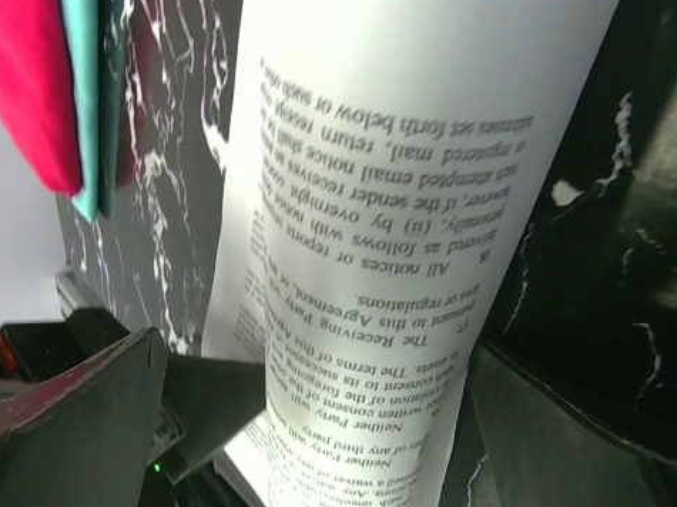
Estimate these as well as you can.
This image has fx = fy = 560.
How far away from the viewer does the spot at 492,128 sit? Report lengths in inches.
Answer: About 3.9 inches.
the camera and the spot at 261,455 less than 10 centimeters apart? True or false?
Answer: False.
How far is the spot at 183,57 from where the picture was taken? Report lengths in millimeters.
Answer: About 248 millimeters.
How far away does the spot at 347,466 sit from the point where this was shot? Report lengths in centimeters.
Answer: About 14.3 centimeters.
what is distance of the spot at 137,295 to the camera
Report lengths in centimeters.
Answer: About 38.1 centimeters.
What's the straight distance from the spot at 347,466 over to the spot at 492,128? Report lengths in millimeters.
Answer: About 92 millimeters.
